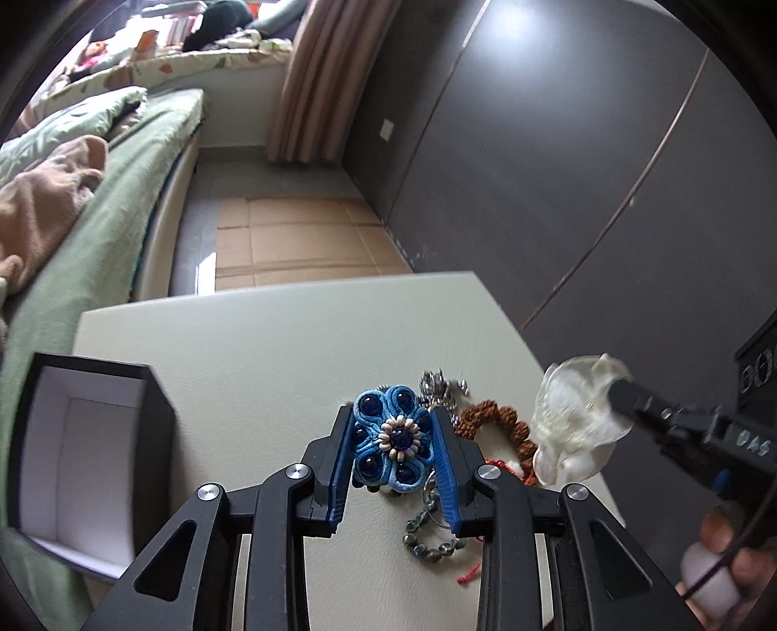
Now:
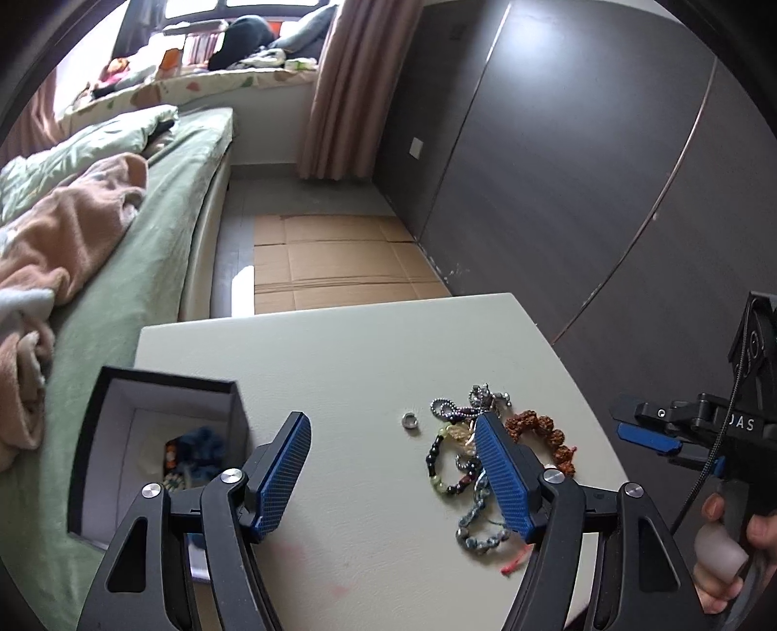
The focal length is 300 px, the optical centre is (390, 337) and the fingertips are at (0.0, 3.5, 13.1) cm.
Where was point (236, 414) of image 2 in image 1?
[154, 401]
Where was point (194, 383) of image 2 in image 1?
[120, 369]
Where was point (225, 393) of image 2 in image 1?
[140, 379]
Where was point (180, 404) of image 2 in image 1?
[107, 391]
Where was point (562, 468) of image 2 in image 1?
[526, 465]
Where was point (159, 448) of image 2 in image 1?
[92, 437]
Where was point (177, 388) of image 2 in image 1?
[104, 375]
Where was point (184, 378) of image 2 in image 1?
[113, 364]
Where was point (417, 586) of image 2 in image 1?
[360, 597]
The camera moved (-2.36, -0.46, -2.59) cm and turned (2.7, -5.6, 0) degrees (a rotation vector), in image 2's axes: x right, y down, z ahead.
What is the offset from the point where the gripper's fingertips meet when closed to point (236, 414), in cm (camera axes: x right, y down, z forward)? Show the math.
Same point in image 1: (154, 401)
Lens distortion: too large to triangulate
Estimated depth ≈ 15.3 cm
Right of the camera ≈ -8.9 cm
Down from the camera ≈ 4.4 cm
Offset = (right, down, depth) - fingertips = (-8.9, 4.4, 15.3) - (0.0, 3.5, 13.1) = (-8.9, 0.9, 2.2) cm
Between the fingers? no
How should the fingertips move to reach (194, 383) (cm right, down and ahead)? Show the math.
Same point in image 1: (120, 369)
Lens distortion: too large to triangulate
Estimated depth ≈ 14.7 cm
Right of the camera ≈ -11.5 cm
Down from the camera ≈ 2.7 cm
Offset = (right, down, depth) - fingertips = (-11.5, 2.7, 14.7) - (0.0, 3.5, 13.1) = (-11.5, -0.8, 1.6) cm
Between the fingers? no
